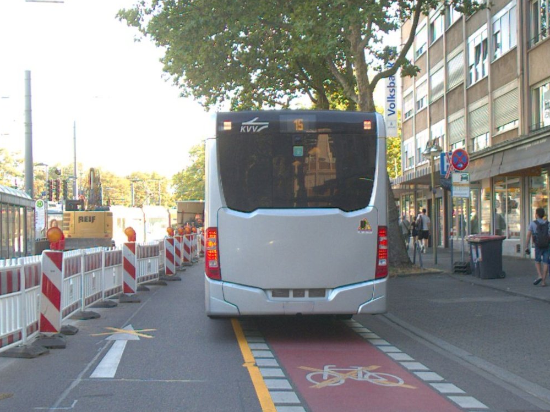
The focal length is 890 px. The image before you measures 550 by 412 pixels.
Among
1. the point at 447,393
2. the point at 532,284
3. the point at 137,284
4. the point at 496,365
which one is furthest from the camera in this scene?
the point at 532,284

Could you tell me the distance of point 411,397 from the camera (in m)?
8.21

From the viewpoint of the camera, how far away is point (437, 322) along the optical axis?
14600mm

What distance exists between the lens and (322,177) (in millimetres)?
11735

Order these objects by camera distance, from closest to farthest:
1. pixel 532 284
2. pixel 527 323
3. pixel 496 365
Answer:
pixel 496 365, pixel 527 323, pixel 532 284

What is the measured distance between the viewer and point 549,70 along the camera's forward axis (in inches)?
1149

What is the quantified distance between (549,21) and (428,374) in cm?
2257

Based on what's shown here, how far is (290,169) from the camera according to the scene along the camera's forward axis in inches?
458

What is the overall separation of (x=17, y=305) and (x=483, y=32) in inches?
1189

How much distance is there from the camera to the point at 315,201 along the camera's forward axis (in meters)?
11.6

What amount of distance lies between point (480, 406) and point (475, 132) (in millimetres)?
31344

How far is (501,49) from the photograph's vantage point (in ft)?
113

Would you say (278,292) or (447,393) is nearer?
(447,393)

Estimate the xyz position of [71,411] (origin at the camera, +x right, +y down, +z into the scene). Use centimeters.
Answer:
(-170, 164, 737)

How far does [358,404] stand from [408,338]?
191 inches

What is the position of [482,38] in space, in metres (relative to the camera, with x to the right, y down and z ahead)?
(8.54, -6.58, 36.94)

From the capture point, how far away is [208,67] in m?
35.3

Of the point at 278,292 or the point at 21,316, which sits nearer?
the point at 21,316

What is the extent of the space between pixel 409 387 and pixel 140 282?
13272mm

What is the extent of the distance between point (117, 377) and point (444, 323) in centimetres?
665

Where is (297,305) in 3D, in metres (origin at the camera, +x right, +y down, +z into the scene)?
(0.29, 1.24, 11.58)

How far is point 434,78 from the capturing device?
4567 centimetres

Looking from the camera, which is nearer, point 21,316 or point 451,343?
point 21,316
